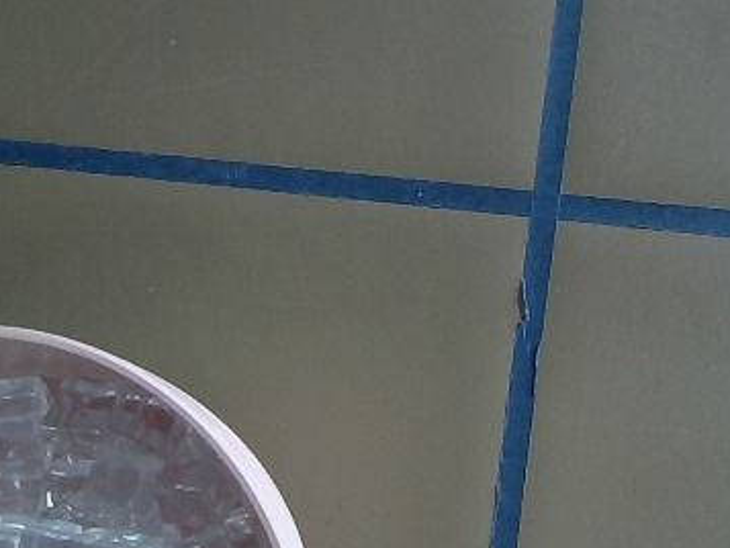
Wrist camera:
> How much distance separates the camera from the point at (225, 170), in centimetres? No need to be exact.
~38 cm
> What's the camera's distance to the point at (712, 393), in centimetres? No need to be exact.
~34 cm
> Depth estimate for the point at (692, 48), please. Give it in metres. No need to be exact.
~0.35 m
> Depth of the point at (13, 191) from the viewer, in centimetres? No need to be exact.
~40 cm
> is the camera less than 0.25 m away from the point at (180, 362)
no
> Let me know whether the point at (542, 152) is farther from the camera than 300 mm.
yes
